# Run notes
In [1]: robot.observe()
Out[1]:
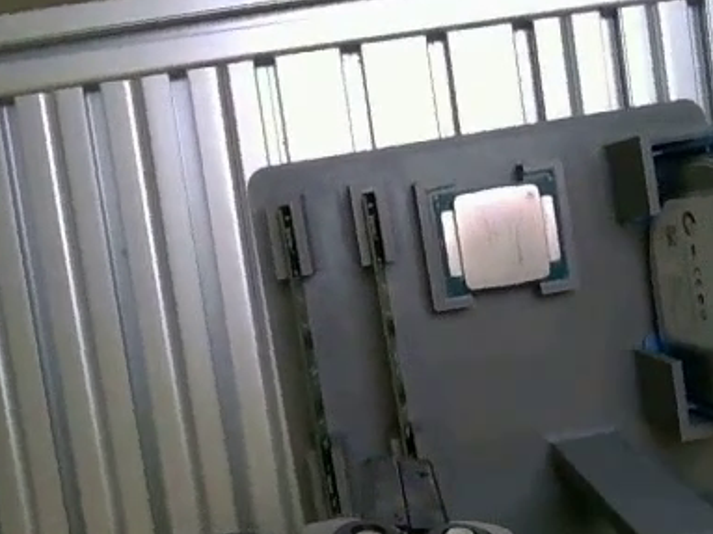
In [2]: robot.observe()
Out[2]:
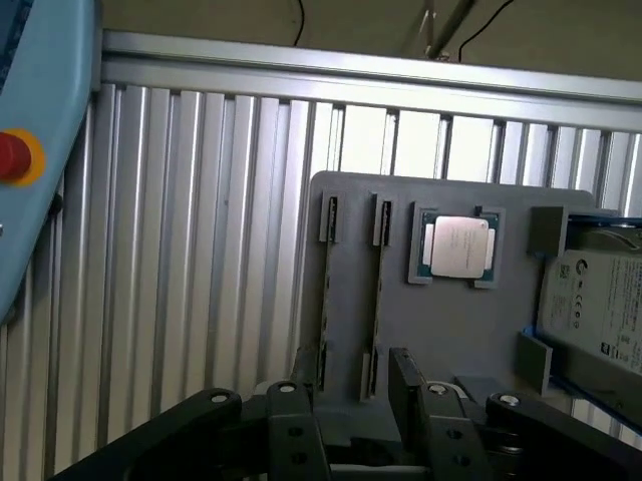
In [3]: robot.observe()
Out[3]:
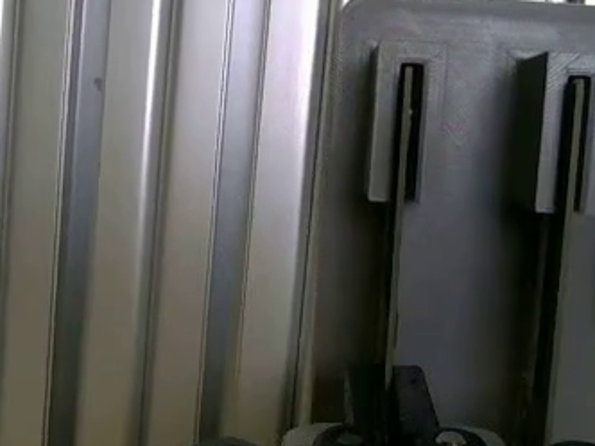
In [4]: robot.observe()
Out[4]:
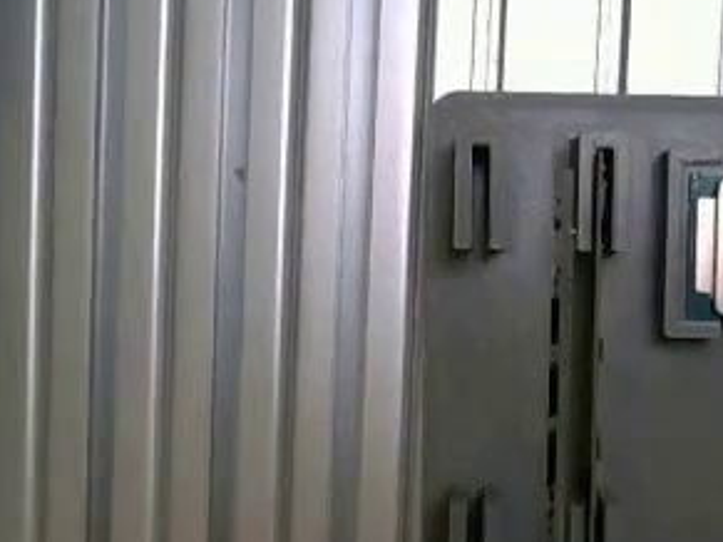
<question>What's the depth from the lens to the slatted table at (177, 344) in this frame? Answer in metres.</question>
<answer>0.323 metres</answer>
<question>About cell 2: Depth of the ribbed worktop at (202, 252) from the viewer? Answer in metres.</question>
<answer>0.293 metres</answer>
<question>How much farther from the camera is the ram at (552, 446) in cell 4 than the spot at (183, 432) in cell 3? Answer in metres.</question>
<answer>0.114 metres</answer>
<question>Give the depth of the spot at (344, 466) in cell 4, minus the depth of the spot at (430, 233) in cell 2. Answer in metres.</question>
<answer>0.043 metres</answer>
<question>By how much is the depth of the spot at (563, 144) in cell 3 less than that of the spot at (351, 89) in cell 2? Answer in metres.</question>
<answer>0.133 metres</answer>
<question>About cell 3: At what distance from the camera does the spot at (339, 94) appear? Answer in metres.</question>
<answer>0.176 metres</answer>
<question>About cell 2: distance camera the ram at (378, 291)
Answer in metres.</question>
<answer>0.282 metres</answer>
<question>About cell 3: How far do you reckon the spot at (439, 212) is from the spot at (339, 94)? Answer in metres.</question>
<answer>0.039 metres</answer>
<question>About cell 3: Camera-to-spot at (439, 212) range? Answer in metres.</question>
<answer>0.176 metres</answer>
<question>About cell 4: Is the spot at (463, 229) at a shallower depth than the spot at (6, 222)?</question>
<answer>yes</answer>
